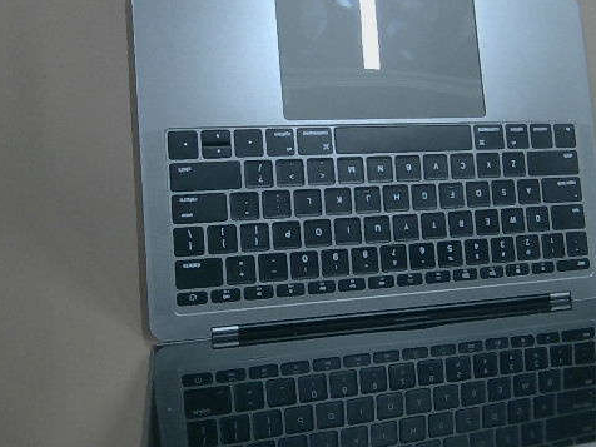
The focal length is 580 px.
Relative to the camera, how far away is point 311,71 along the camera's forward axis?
355mm

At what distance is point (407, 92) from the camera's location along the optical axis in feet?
1.209

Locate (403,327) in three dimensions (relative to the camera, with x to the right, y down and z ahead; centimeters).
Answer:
(6.2, 6.1, 34.4)

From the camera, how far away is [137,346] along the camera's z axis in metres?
0.330

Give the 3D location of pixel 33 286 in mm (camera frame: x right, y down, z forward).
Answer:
(-144, 34, 320)

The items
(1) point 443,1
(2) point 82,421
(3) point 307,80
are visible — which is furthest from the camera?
(1) point 443,1

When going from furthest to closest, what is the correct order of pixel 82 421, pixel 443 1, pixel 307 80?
pixel 443 1 > pixel 307 80 > pixel 82 421

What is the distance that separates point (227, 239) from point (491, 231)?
17.0 cm

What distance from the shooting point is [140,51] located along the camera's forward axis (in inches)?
13.21

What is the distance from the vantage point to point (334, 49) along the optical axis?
14.18 inches

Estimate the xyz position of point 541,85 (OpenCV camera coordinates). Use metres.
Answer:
(0.166, -0.094, 0.392)

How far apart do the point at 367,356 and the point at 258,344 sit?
0.233 ft

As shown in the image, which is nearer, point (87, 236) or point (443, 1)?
point (87, 236)

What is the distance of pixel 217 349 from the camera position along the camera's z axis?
1.030 ft

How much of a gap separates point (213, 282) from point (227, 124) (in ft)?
0.303

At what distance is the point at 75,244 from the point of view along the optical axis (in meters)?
0.326

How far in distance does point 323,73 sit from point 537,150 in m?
0.155

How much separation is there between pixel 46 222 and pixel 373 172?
0.191 metres

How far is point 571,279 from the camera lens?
38.6 centimetres

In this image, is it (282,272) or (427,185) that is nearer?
(282,272)

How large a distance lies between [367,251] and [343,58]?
0.397 feet

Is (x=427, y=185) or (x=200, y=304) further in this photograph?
(x=427, y=185)

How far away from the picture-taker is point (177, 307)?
329mm
